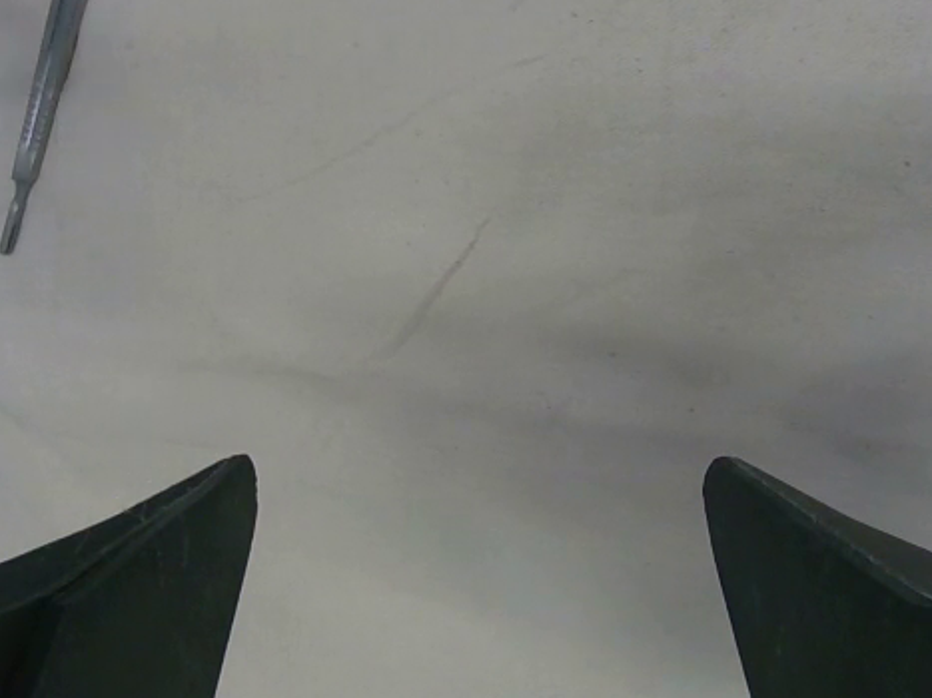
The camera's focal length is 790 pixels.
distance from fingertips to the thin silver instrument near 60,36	8in
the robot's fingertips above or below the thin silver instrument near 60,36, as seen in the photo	below
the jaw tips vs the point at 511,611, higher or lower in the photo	higher
